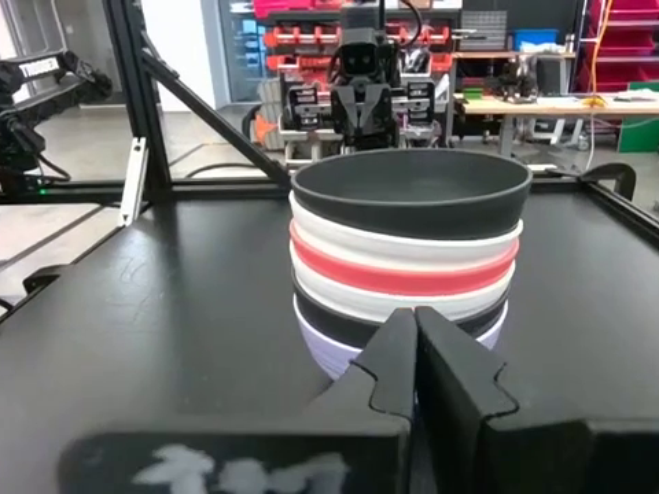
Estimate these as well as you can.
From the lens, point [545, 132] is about 314cm away.
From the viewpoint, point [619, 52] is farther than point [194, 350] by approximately 304cm.
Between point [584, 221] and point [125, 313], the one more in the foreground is point [125, 313].
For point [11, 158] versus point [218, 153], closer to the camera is point [11, 158].
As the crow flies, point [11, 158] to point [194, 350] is 55cm.
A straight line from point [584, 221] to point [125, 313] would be 54cm long.
